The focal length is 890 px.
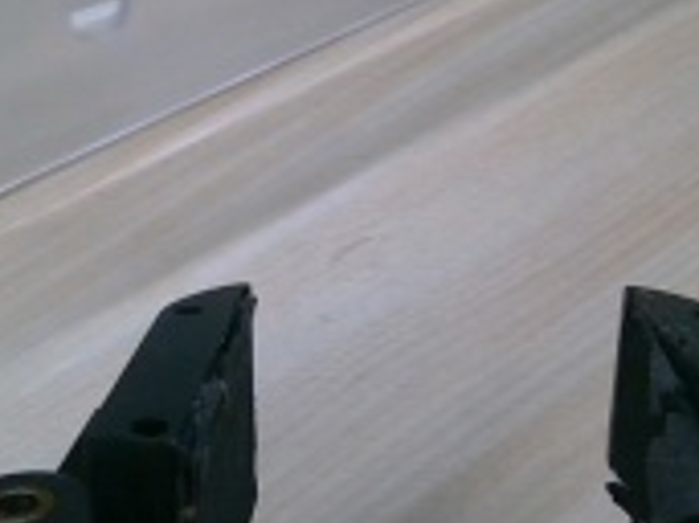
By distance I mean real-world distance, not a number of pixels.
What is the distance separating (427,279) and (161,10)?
2.64 inches

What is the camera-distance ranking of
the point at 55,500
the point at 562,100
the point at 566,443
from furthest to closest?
1. the point at 562,100
2. the point at 566,443
3. the point at 55,500

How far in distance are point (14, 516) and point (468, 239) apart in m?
0.115

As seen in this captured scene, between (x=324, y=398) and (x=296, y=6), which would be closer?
(x=324, y=398)

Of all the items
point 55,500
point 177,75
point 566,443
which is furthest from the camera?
point 177,75

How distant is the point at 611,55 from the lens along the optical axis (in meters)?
0.203

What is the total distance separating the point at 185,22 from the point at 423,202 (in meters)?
0.055

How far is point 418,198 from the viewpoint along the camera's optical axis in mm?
175

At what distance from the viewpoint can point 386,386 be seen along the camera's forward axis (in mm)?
150

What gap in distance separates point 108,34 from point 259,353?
0.060 meters

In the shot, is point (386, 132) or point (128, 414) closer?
point (128, 414)

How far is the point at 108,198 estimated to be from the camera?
0.170m

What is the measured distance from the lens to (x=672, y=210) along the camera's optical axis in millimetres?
177

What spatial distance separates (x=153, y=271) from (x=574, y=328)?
3.03 inches

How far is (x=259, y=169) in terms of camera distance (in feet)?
0.580

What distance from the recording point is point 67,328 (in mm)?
153

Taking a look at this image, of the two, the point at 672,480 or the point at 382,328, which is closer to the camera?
the point at 672,480

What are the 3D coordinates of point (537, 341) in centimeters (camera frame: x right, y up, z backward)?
(3.4, -1.4, -15.7)

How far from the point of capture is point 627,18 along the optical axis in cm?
21.1

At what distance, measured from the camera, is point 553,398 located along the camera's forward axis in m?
0.151

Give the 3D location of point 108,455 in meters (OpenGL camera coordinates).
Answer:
(-0.020, -0.016, -0.073)

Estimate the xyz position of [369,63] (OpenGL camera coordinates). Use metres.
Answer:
(0.005, 0.043, -0.196)

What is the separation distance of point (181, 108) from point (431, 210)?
2.13 inches
